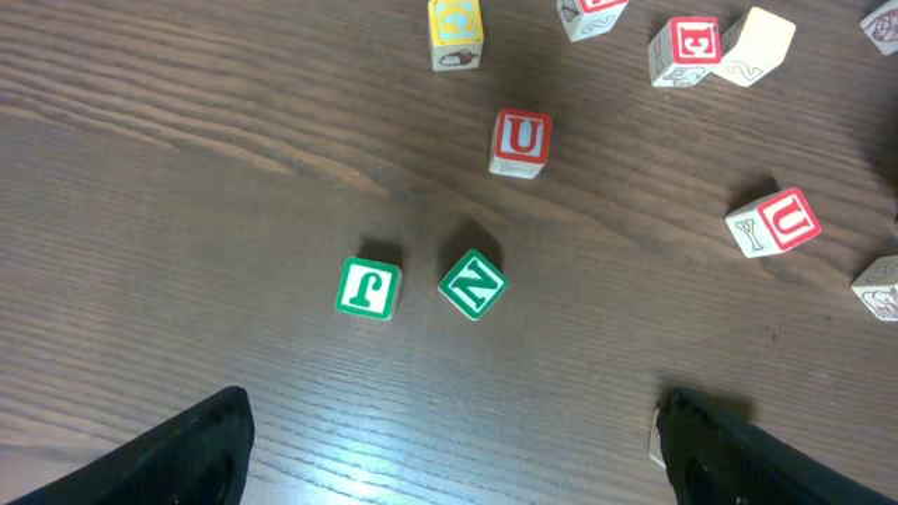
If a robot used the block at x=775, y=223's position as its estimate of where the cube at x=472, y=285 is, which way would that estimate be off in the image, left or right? Right.
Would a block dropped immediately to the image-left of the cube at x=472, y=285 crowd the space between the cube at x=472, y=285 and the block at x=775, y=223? No.
